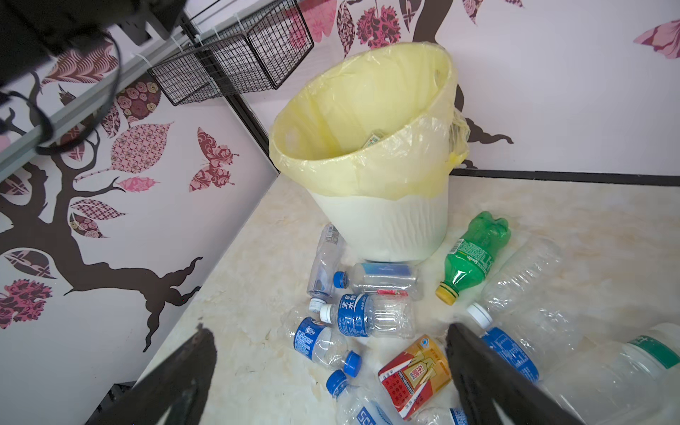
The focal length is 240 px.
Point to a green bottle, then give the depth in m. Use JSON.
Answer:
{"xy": [475, 253], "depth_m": 0.377}

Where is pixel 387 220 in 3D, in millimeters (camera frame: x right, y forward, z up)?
(83, 347, -25)

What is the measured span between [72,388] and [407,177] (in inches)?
32.36

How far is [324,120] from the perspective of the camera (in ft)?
1.550

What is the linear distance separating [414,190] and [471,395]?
0.220 metres

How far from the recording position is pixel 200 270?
0.736 metres

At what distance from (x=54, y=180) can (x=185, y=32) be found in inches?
16.75

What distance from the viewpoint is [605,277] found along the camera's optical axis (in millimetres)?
344

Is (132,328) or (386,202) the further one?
(132,328)

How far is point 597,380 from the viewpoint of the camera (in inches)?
10.11

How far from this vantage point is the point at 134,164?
0.576 m

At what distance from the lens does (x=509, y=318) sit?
1.075 ft

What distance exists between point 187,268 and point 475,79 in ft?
2.751

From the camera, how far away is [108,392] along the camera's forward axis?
1.893ft

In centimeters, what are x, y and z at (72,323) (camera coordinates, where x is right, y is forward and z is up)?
(-55.9, 51.7, -24.9)

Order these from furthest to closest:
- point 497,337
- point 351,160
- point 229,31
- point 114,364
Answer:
point 114,364 → point 229,31 → point 497,337 → point 351,160

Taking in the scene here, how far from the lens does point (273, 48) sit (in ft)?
1.853

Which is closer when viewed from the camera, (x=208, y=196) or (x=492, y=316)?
(x=492, y=316)

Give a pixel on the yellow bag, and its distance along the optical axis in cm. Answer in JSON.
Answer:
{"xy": [367, 110], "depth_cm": 48.1}
